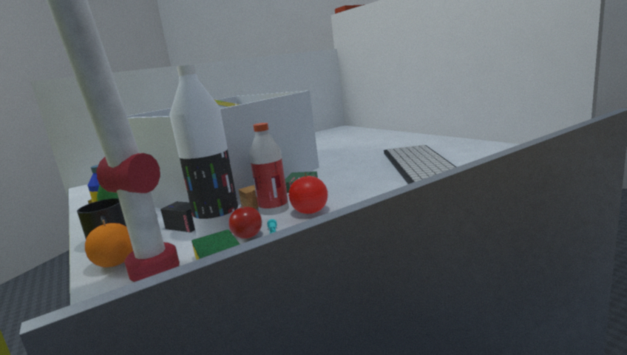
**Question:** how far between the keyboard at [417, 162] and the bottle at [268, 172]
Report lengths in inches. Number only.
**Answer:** 16.3

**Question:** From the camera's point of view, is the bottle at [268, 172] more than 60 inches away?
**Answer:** No

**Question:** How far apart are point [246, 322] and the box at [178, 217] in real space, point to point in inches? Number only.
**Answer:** 15.3

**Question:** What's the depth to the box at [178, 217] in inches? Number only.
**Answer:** 29.8

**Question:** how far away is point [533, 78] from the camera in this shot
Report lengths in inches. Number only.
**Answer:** 39.9

